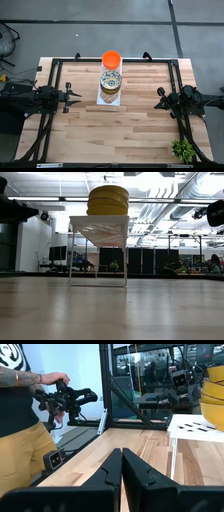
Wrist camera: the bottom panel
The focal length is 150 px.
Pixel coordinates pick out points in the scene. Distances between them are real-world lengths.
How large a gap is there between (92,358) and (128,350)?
0.919m

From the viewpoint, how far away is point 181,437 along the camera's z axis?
0.947 ft

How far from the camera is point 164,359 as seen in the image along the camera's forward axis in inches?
127.07

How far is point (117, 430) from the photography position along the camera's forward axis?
0.786 m

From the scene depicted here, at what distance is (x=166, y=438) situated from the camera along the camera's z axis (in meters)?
0.632

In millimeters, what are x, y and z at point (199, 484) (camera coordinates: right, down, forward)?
(210, 134, 363)

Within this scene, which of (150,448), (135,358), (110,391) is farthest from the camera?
(135,358)

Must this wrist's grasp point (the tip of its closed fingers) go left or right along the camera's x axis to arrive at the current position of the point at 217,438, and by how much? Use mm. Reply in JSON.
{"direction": "right", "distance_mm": 176}

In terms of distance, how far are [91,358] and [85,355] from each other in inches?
5.16

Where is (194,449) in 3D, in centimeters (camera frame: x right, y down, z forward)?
(28.4, 7.5, 52.6)

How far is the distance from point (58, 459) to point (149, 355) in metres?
3.420

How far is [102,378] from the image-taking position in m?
0.774

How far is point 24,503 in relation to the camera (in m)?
0.035

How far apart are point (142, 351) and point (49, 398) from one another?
3.183 meters

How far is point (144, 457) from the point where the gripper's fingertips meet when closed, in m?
0.412

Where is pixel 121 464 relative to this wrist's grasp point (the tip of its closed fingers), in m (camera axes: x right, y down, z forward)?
(-0.003, 0.001, -0.029)

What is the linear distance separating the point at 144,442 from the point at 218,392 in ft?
1.243

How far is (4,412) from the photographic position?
568mm

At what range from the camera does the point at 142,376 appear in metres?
3.436

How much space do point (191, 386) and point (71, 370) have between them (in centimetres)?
283.3

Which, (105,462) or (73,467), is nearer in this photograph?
(105,462)

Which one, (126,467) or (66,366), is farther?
(66,366)

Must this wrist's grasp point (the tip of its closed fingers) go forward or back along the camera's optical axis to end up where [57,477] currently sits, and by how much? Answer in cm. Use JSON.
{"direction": "forward", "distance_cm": 32.2}

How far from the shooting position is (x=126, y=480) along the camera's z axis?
0.085 meters

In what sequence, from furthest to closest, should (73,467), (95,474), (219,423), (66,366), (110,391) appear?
(66,366) > (110,391) > (73,467) > (219,423) > (95,474)

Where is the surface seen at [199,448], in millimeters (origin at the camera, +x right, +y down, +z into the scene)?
(306, 71, 531)

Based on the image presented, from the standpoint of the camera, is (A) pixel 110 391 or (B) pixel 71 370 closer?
(A) pixel 110 391
